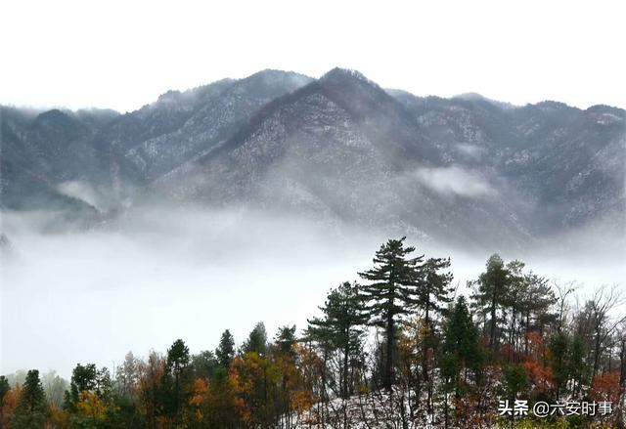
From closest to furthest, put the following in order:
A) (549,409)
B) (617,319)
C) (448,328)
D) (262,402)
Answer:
(549,409), (448,328), (262,402), (617,319)

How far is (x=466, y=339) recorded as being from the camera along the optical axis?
35.1 m

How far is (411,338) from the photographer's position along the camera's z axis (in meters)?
41.6

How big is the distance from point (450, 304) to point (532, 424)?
21.8 m

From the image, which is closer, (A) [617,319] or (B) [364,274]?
(B) [364,274]

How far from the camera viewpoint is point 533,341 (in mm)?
49375

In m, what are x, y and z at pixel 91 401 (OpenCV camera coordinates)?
(-22.56, 19.02, 45.75)

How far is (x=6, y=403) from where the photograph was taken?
2677 inches

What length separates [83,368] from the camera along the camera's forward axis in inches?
2021

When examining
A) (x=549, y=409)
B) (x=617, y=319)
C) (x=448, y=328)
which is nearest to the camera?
(x=549, y=409)

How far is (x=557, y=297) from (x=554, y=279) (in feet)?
6.78

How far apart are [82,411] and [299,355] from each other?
1039 inches

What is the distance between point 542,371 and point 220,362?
51504 millimetres

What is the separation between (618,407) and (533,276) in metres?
24.6

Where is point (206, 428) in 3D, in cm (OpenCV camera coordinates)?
(-1002, 2023, 4244)

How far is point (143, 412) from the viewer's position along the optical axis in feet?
149

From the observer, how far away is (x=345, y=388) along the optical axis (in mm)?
42906

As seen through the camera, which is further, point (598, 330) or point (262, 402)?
point (262, 402)

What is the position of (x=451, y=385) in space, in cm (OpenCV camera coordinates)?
(950, 1175, 3084)

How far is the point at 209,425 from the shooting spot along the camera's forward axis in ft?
143

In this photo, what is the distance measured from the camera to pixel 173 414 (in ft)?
148

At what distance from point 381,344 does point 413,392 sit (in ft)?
30.6

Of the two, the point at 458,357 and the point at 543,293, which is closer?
the point at 458,357
